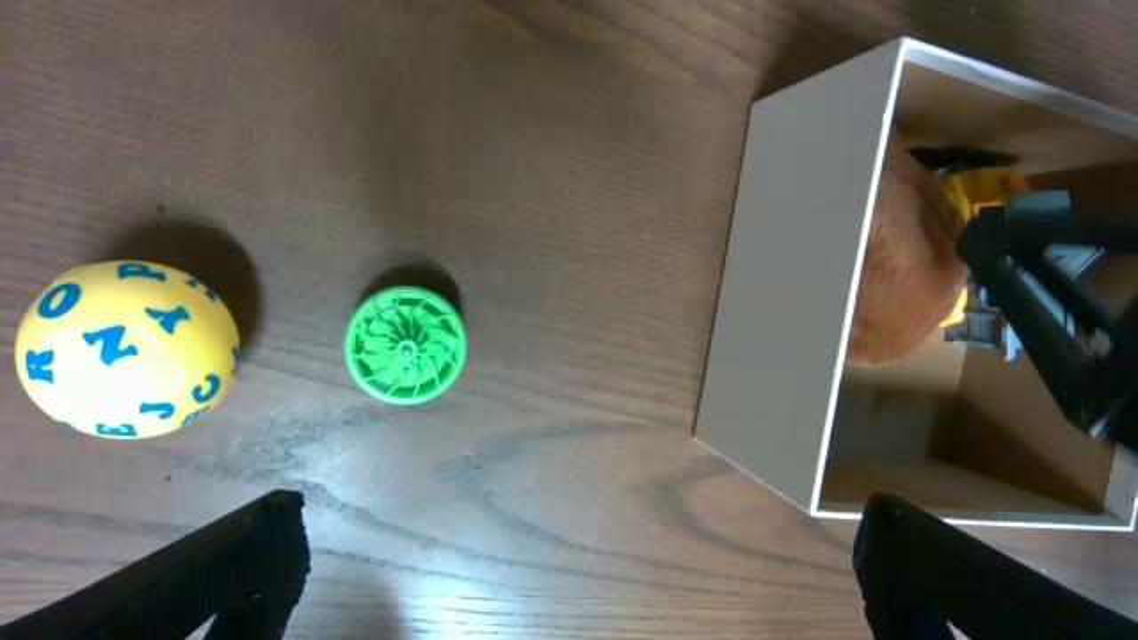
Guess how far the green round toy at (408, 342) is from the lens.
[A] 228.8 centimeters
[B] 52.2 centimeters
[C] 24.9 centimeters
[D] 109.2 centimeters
[C] 24.9 centimeters
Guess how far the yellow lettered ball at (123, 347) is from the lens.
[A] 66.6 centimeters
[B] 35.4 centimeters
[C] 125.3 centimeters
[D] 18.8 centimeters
[D] 18.8 centimeters
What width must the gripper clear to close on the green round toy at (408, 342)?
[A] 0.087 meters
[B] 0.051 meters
[B] 0.051 meters
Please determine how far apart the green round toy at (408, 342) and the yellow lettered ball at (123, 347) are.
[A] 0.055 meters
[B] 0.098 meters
[B] 0.098 meters
